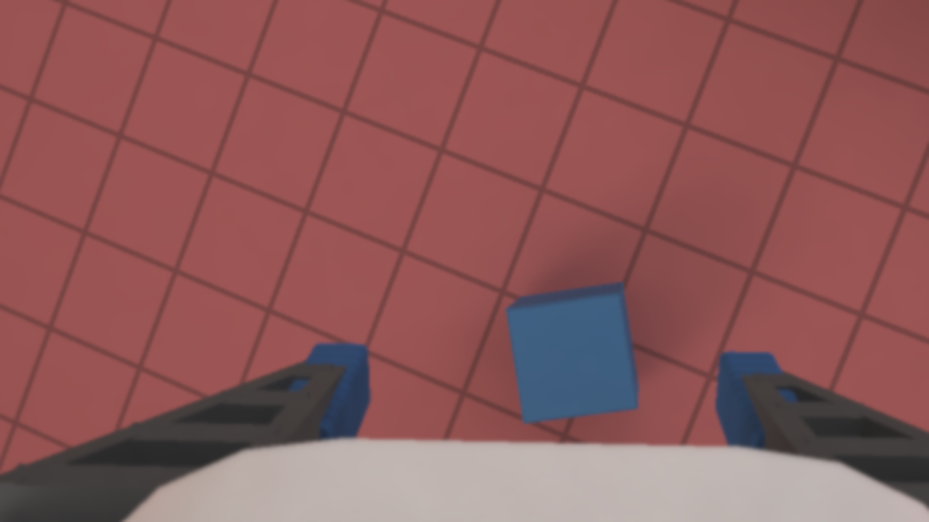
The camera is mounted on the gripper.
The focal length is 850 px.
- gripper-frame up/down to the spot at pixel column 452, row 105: up: 3 centimetres
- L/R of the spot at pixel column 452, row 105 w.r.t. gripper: left
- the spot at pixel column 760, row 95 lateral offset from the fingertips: right: 4 centimetres
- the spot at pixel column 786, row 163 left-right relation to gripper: right
